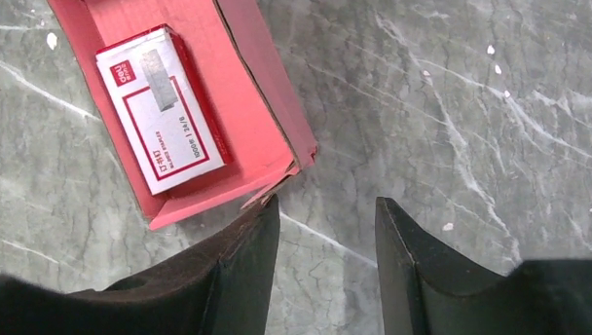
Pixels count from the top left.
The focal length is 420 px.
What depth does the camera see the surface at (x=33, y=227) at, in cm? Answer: 23.4
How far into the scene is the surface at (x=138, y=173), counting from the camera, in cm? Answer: 20.9
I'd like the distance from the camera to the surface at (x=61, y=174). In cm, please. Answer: 23.2
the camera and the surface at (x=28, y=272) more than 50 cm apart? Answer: No.
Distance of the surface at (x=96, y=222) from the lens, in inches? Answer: 9.1
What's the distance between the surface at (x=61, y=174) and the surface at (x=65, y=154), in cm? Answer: 1.1
